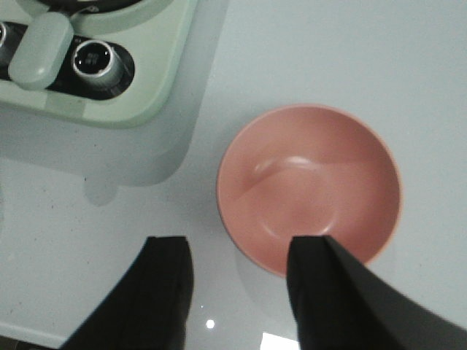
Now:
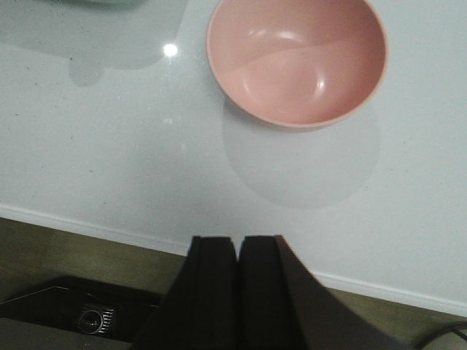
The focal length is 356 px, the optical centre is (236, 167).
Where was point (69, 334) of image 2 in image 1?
out of view
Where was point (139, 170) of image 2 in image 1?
hidden
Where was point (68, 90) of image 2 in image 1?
[84, 212]
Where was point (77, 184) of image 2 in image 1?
hidden
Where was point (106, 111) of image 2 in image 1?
[121, 233]
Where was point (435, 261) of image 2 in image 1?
out of view
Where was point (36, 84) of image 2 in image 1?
[53, 206]
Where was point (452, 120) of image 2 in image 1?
out of view
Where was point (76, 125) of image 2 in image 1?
[93, 250]
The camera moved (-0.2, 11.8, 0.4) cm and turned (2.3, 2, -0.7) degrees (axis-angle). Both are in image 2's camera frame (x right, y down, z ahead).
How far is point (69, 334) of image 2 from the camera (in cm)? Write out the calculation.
Same point in image 1: out of view, so can't triangulate
Depth by eye ≈ 89.8 cm
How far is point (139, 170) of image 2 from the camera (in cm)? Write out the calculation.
Same point in image 1: hidden, so can't triangulate
Depth by eye ≈ 29.1 cm
